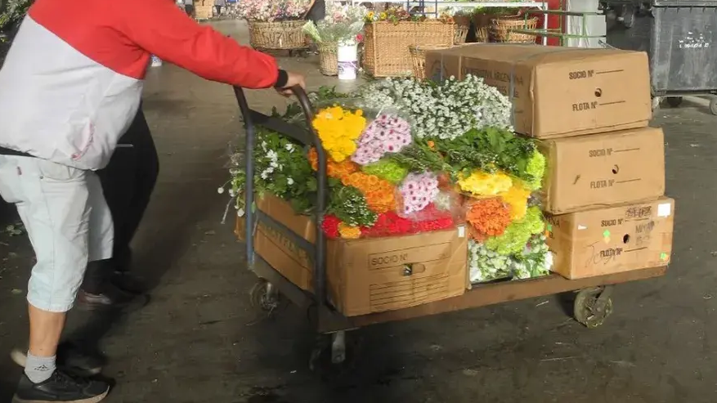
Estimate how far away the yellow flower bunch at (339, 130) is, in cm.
287.7
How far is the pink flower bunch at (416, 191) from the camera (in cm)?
287.6
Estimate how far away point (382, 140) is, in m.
2.914
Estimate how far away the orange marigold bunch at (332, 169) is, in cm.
289.3
